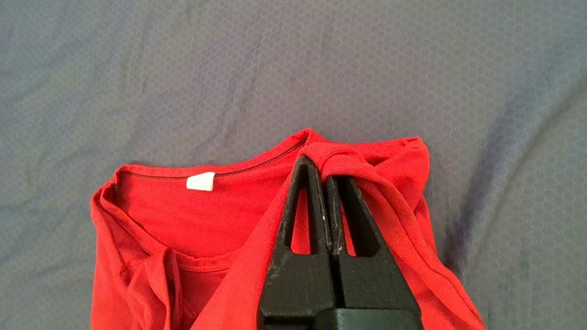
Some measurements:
> How far away does the spot at pixel (91,238) sit from the point where this was shot? Answer in meters. Return JSON.
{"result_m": 0.304}
> Report the depth value at the spot at pixel (482,166). Answer in meters. Return JSON.
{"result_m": 0.227}
> ok so the spot at pixel (179,33) and the spot at pixel (443,292), which one is further away from the camera in this shot
Return JSON.
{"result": "spot at pixel (179,33)"}
> The spot at pixel (362,82) nearer to the lens than the spot at pixel (35,220)? Return JSON.
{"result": true}
